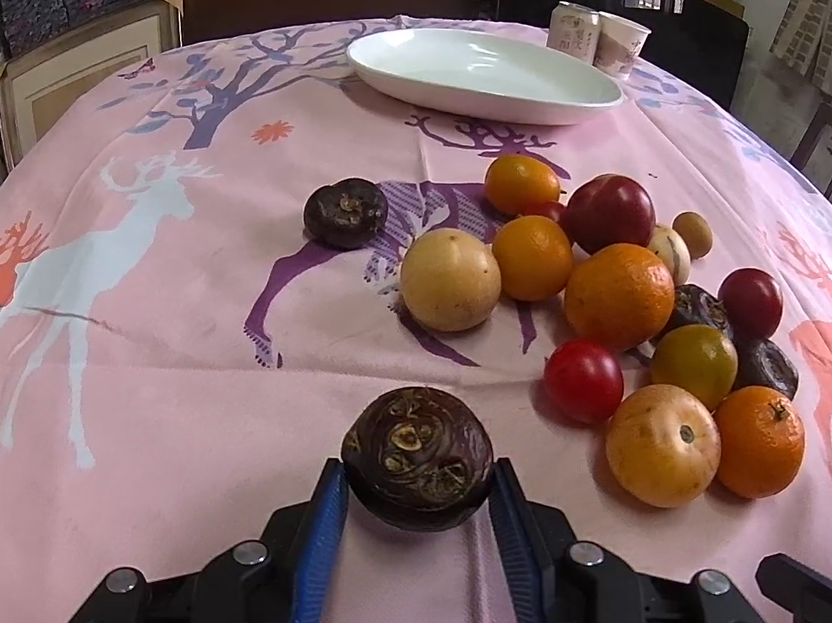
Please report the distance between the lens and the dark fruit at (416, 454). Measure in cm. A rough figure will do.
11 cm.
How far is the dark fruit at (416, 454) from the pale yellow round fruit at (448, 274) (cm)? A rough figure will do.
Best guess: 7 cm.
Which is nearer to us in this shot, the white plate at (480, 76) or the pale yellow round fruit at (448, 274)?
The closer one is the pale yellow round fruit.
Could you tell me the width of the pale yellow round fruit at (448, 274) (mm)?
Best guess: 38 mm.
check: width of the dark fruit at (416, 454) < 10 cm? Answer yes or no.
yes
